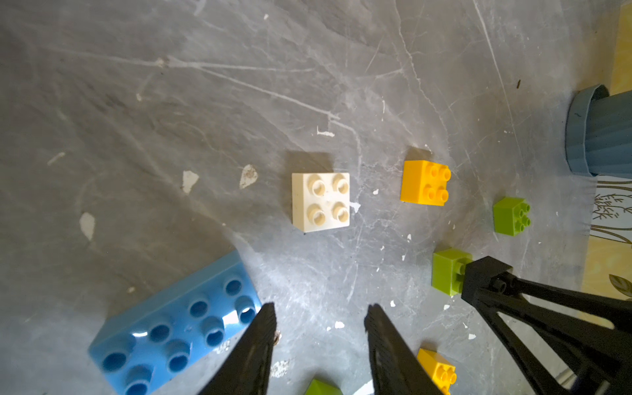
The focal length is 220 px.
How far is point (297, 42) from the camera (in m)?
0.134
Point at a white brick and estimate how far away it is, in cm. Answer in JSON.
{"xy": [321, 201], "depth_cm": 12.8}
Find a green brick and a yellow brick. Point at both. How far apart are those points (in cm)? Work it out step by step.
Green brick: at (511, 216), depth ≈ 24.0 cm
Yellow brick: at (425, 183), depth ≈ 17.0 cm
Gap across the image ≈ 13.2 cm
Depth gap = 24.0 − 17.0 = 7.0 cm
Straight-line distance = √(gap across the image² + depth gap²) = √(13.2² + 7.0²) = 14.9 cm
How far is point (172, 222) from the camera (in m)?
0.111
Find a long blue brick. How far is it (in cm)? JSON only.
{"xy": [175, 328], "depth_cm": 9.9}
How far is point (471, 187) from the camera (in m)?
0.231
